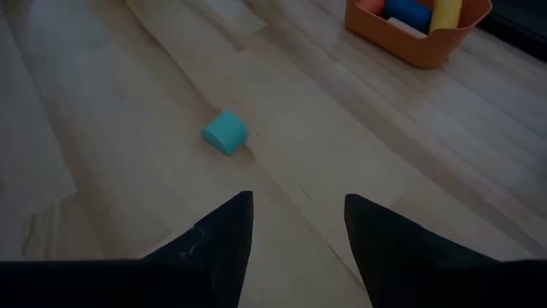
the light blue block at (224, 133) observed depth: 25.1 cm
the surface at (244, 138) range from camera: 26.4 cm
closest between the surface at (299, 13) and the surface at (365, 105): the surface at (365, 105)
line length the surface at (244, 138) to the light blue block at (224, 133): 2.2 cm
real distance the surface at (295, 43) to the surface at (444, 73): 18.7 cm
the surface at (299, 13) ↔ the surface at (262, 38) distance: 8.2 cm
